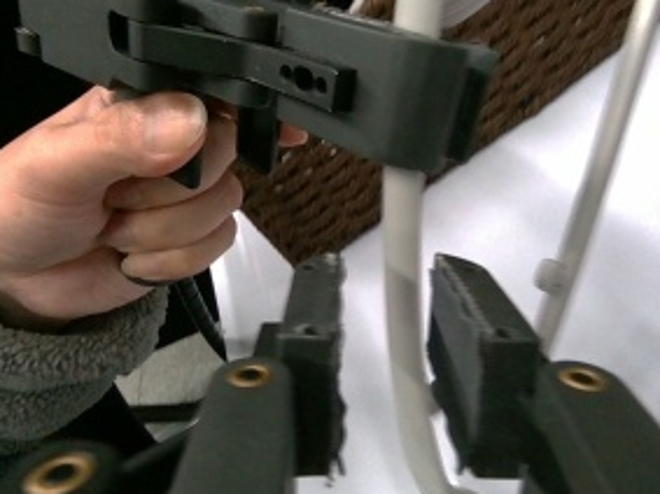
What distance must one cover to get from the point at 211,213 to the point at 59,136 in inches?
2.15

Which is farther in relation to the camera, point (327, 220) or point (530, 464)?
point (327, 220)

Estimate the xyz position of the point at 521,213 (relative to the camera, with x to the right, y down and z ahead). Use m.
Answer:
(0.107, -0.019, 0.284)

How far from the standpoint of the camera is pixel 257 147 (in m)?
0.174

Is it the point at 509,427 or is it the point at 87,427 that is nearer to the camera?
the point at 509,427

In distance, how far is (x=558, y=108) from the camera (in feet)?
1.069

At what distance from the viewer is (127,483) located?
0.057m

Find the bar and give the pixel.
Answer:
(402, 283)

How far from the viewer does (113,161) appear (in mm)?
142

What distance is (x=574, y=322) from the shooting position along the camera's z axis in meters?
0.220

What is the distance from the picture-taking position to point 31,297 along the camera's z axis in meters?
0.191

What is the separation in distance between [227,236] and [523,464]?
5.78 inches

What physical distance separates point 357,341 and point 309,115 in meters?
0.203

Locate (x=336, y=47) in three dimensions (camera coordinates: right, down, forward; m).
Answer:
(0.001, -0.038, 0.096)

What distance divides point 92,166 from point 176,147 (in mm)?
30

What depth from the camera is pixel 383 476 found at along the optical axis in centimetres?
22.4

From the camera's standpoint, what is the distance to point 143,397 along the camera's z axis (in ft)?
5.147

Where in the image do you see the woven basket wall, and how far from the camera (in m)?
(528, 82), 0.326 m

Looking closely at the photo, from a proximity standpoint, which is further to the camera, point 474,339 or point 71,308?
point 71,308
